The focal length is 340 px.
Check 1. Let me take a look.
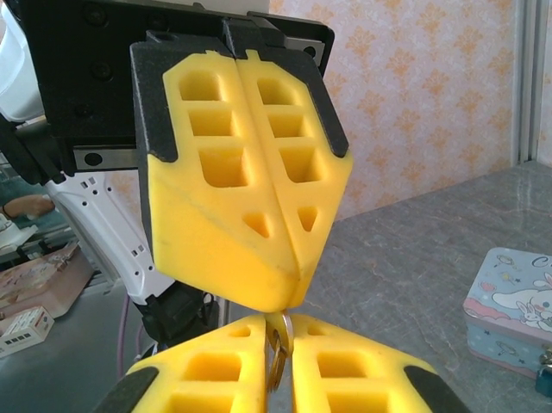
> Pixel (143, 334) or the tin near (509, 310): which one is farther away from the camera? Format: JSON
{"estimate": "pixel (143, 334)"}
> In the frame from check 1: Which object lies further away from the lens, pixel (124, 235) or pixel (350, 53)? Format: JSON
{"estimate": "pixel (350, 53)"}
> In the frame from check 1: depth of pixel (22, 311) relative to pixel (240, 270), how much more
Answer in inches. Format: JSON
{"estimate_in": 24.9}
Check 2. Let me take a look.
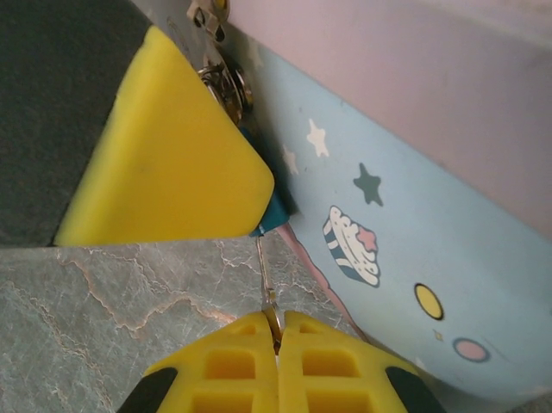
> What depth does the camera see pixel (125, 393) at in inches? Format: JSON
{"estimate_in": 7.7}
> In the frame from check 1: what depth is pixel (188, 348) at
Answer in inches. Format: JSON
{"estimate_in": 2.8}
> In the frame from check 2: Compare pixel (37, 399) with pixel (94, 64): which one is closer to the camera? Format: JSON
{"estimate": "pixel (94, 64)"}
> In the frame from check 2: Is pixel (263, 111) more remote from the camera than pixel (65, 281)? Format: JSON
{"estimate": false}
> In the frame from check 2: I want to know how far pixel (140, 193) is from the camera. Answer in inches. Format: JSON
{"estimate_in": 2.1}
